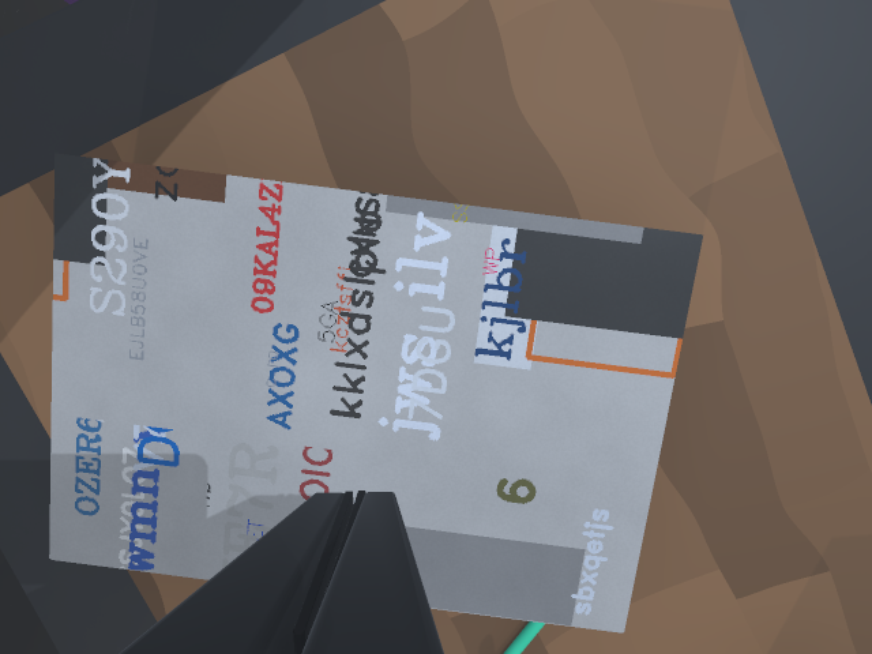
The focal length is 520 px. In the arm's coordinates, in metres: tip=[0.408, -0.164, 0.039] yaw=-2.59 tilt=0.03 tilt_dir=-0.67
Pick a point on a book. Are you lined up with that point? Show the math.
Book: at (360, 380)
Spot straight below the gripper: (384, 426)
Error right in the image ~ -0.007 m
Error up in the image ~ 0.014 m
Image right, in the arm's axes = (cos(yaw), sin(yaw)) = (cos(-2.59), sin(-2.59)) = (-0.852, -0.524)
Image up, in the arm's axes = (-sin(yaw), cos(yaw)) = (0.524, -0.852)
Move = error right * image right + error up * image up = -0.007 * (-0.852, -0.524) + 0.014 * (0.524, -0.852) = (0.013, -0.008) m
Goal = tip + move = (0.408, -0.164) + (0.013, -0.008) = (0.421, -0.172) m
Distance to move = sqrt(0.013**2 + (-0.008)**2) = 0.015 m
Lined up (within 0.02 m)? 0.015 < 0.02, so yes
